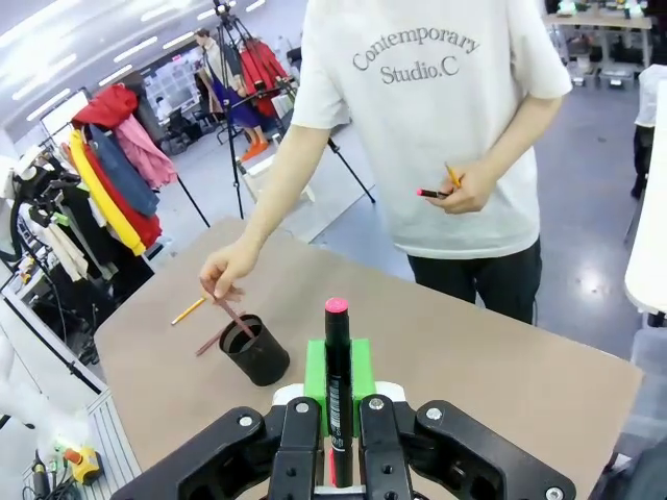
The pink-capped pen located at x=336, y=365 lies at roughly 13.8 cm from the camera.
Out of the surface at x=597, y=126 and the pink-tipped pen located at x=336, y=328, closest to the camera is the pink-tipped pen located at x=336, y=328.
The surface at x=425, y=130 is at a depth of 59.9 cm.
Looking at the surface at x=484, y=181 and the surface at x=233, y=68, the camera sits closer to the surface at x=484, y=181.
